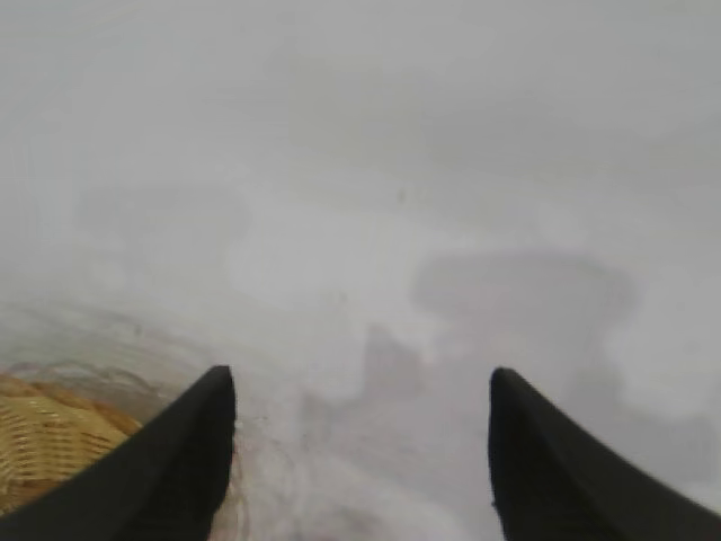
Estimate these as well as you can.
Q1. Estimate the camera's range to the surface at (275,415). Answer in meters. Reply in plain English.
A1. The camera is separated from the surface at (275,415) by 0.246 meters.

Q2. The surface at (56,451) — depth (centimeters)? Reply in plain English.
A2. Seen from the camera, the surface at (56,451) lies at a depth of 26.1 centimeters.

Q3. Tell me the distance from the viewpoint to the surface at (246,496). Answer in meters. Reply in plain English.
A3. From the viewpoint of this photo, the surface at (246,496) is 0.244 meters away.

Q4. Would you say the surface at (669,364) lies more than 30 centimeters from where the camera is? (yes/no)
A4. No

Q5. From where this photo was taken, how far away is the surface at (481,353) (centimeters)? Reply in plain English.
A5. The z-distance from the camera to the surface at (481,353) is 22.7 centimeters.

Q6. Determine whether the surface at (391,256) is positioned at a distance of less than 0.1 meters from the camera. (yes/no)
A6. No

